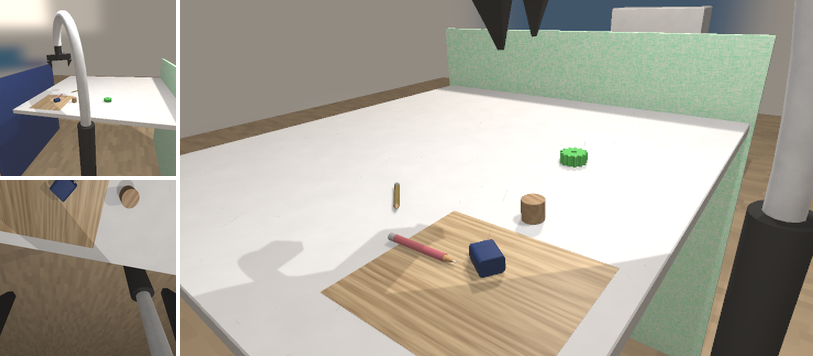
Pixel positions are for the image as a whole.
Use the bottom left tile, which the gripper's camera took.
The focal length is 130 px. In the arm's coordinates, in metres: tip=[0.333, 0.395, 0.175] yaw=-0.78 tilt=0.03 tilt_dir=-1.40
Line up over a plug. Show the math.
Plug: pixel (63, 188)
Going straight down, the gripper lands at: (92, 198)
Gap right in the image ≈ -0.056 m
Gap up in the image ≈ 0.024 m
Image right, in the arm's axes = (cos(yaw), sin(yaw)) = (cos(-0.78), sin(-0.78)) = (0.711, -0.703)
Image up, in the arm's axes = (-sin(yaw), cos(yaw)) = (0.703, 0.711)
Move = gap right * image right + gap up * image up = -0.056 * (0.711, -0.703) + 0.024 * (0.703, 0.711) = (-0.023, 0.056) m
Goal = tip + move = (0.333, 0.395) + (-0.023, 0.056) = (0.310, 0.451) m
Distance to move = sqrt((-0.023)^2 + 0.056^2) = 0.061 m
Already lined up (within 0.02 m)? 0.061 >= 0.02, so no
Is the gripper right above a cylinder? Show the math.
Cylinder: pixel (129, 197)
Going straight down, the gripper lands at: (92, 198)
Gap right in the image ≈ 0.074 m
Gap up in the image ≈ 0.010 m
Image right, in the arm's axes = (cos(yaw), sin(yaw)) = (cos(-0.78), sin(-0.78)) = (0.711, -0.703)
Image up, in the arm's axes = (-sin(yaw), cos(yaw)) = (0.703, 0.711)
Move = gap right * image right + gap up * image up = 0.074 * (0.711, -0.703) + 0.010 * (0.703, 0.711) = (0.060, -0.045) m
Goal = tip + move = (0.333, 0.395) + (0.060, -0.045) = (0.393, 0.350) m
Distance to move = sqrt(0.060^2 + (-0.045)^2) = 0.075 m
Lined up (within 0.02 m)? 0.075 >= 0.02, so no
